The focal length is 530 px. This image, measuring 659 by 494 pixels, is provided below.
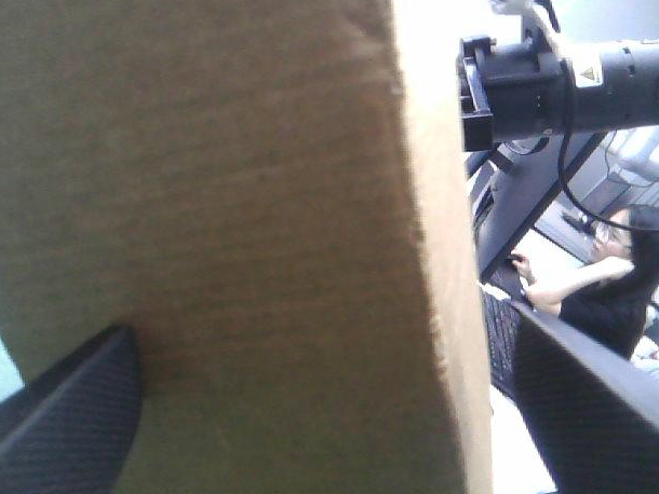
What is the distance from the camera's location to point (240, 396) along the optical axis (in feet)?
0.385

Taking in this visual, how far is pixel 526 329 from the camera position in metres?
0.114

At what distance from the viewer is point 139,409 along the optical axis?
0.397 ft

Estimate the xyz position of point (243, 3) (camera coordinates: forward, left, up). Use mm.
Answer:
(88, 14, 41)

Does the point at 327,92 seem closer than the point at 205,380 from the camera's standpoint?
Yes

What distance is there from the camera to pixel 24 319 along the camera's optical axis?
4.64 inches

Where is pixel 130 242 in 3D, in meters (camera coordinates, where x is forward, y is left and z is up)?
(0.108, 0.040, 0.001)

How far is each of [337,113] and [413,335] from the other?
0.148 feet

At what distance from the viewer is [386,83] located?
0.292 ft

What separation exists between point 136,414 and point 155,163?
57mm

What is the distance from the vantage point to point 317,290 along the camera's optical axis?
105mm

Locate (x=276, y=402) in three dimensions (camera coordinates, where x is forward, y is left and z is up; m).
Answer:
(0.116, 0.011, -0.033)

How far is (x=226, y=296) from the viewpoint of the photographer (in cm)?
10.9

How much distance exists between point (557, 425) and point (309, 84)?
0.078m

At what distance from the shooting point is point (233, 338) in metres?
0.112

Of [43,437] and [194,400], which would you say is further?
[194,400]

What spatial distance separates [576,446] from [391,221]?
0.168 ft

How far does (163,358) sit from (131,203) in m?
0.035

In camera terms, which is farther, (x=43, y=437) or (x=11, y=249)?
(x=11, y=249)

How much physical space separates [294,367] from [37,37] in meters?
0.080

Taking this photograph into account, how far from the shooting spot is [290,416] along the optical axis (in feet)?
0.384
